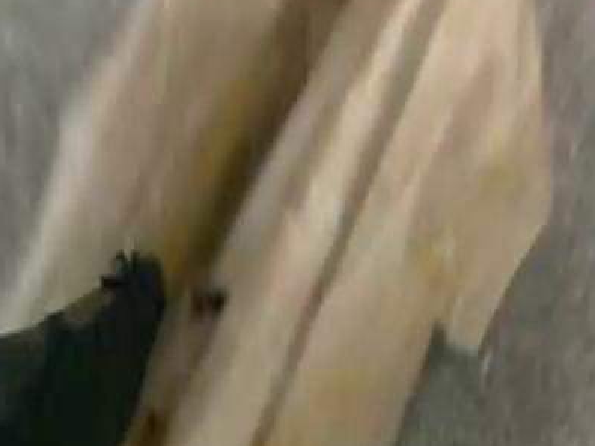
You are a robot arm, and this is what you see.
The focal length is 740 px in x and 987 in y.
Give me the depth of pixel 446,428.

Approx. 15.9 centimeters

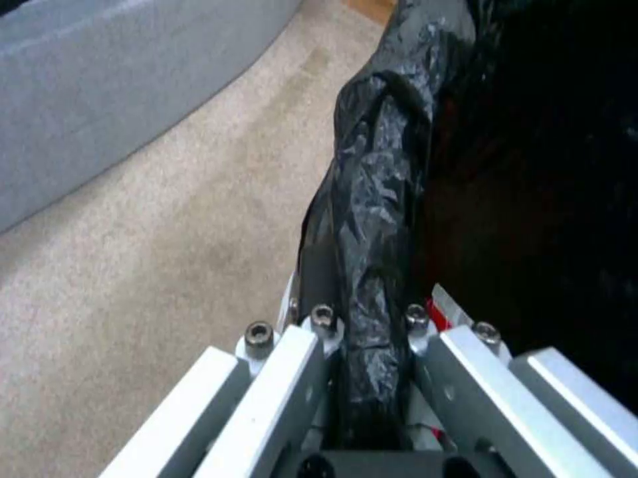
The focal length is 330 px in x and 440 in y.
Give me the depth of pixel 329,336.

Approx. 9.9 centimeters

